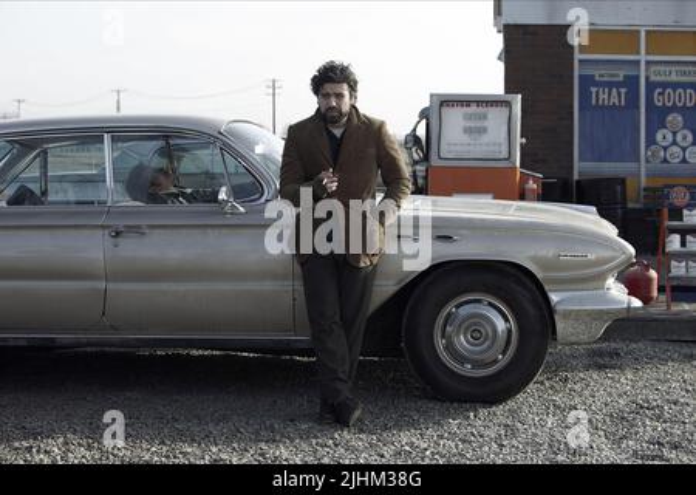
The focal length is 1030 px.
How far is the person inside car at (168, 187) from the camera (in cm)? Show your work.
Opposite edges: (148, 190), (192, 190)
Physical size ≈ 23.9 cm
Size in the image = 192 - 148 = 44 px
Depth = focal length · physical size / size in the image = 1030 · 23.9 / 44 = 559.5 cm
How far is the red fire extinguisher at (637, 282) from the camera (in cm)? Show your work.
Opposite edges: (644, 260), (644, 304)
Physical size ≈ 29.0 cm
Size in the image = 304 - 260 = 44 px
Depth = focal length · physical size / size in the image = 1030 · 29.0 / 44 = 678.9 cm
